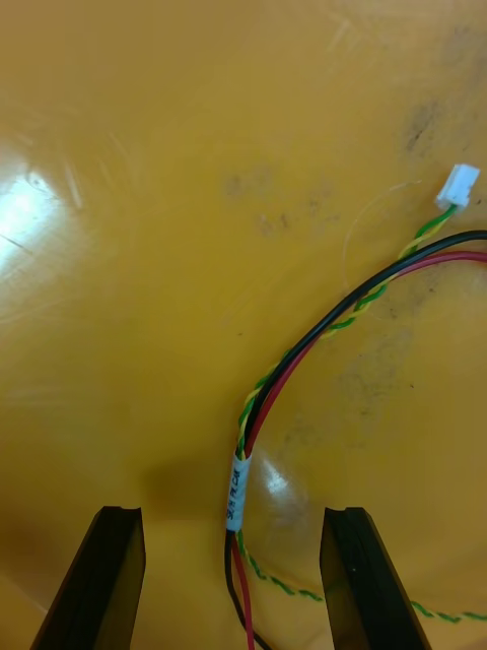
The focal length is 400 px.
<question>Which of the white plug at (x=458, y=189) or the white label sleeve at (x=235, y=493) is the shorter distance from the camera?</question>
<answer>The white plug.</answer>
